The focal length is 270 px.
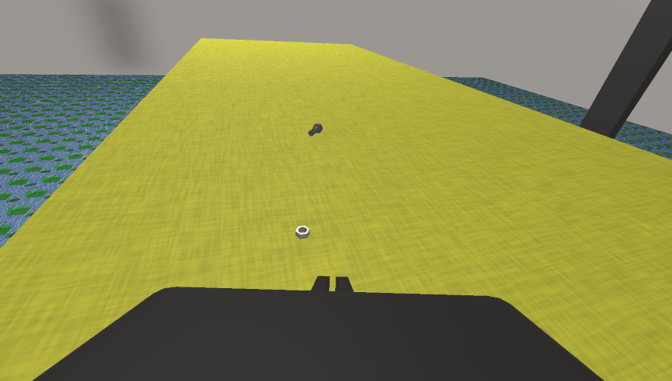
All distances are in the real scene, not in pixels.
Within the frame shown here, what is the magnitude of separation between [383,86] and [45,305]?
682 millimetres

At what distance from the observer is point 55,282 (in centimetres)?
16.8

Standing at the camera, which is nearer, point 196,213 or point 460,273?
point 460,273

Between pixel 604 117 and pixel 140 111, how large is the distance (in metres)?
1.50

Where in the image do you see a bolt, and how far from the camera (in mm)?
(315, 129), 384 mm

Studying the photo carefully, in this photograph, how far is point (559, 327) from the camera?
16.4 cm

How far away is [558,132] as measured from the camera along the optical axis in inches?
18.38

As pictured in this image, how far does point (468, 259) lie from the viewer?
0.21 meters

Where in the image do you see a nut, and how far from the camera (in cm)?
(302, 229), 21.9 cm

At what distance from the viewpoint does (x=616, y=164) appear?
1.218 feet

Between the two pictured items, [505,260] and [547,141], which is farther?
[547,141]

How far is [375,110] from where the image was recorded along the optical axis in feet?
1.66

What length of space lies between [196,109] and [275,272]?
377mm

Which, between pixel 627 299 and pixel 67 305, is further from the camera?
pixel 627 299

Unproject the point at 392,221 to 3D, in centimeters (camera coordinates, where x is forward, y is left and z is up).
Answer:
(23.9, -4.9, -2.7)

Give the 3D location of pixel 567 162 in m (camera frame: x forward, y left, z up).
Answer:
(0.367, -0.309, 0.038)

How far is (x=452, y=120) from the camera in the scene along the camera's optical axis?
48.8cm

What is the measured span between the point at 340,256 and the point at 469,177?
0.652 feet

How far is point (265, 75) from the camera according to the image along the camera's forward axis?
0.70 m
